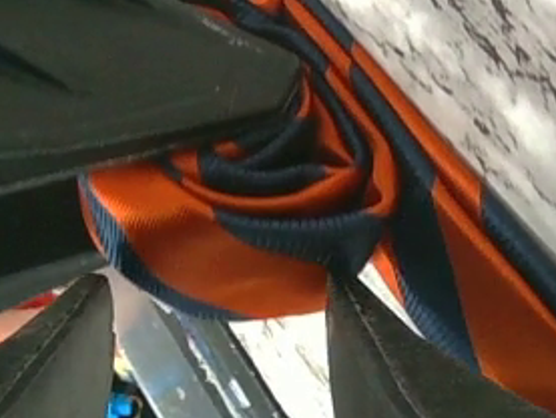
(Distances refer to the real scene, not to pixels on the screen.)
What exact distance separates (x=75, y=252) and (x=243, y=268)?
4.1 centimetres

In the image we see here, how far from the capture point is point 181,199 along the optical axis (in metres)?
0.136

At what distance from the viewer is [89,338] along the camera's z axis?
117 mm

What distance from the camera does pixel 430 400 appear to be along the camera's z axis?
8.6 centimetres

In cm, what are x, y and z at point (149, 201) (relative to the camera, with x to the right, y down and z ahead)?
(-2.2, -0.1, 13.7)

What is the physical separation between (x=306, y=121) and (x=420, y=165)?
21 mm

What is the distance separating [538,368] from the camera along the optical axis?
130 millimetres

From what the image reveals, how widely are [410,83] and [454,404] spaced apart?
0.204 feet

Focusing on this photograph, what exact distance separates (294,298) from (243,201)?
0.99 inches

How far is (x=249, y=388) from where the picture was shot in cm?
39.0

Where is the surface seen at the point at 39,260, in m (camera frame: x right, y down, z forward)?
(-0.049, 0.011, 0.161)

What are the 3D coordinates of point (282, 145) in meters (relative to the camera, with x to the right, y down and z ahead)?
(0.001, -0.011, 0.137)

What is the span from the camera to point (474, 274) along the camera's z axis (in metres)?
0.133

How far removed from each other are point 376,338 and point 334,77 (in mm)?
54

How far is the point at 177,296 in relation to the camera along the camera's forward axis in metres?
0.149

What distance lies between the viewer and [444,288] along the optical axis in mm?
142

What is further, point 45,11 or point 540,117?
point 45,11

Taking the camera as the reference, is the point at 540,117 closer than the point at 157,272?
Yes

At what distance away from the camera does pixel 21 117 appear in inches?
5.04

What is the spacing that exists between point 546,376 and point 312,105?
0.197 ft
